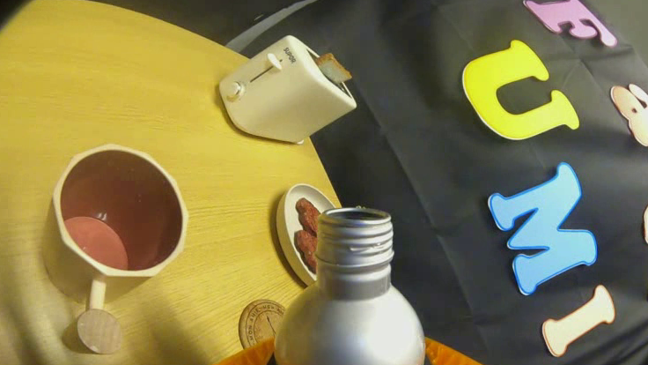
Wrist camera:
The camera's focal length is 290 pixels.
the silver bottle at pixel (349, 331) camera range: 8.4 centimetres
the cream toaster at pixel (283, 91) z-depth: 40.0 centimetres
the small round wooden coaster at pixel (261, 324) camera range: 23.9 centimetres
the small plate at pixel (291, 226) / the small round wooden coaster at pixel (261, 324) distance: 16.2 centimetres
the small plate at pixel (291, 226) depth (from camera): 37.5 centimetres
